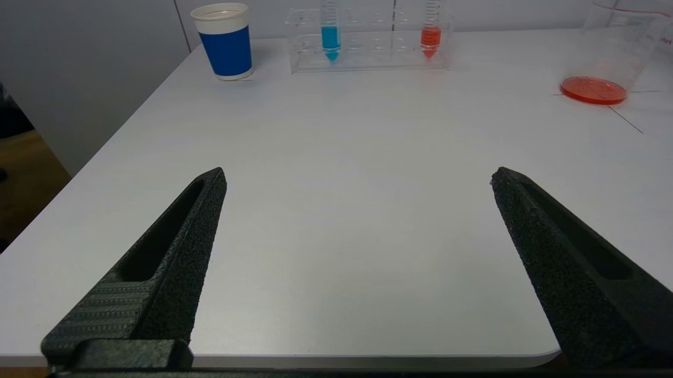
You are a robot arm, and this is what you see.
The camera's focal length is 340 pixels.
The spot at [476, 37] or the spot at [556, 76], which one's closer?

spot at [556, 76]

How far back from the spot at [670, 219] is the spot at [455, 81] along the optical axis, in cm? Round it. Digits only.

21

Less than 9 cm from the camera: is that where the spot at [118, 311] is? Return a boolean.

True

Estimate the distance between the camera and the spot at [103, 36]. Use cm. Round it. Digits only.

67

Range to the spot at [180, 277], in cm? Round it. Digits only.

8

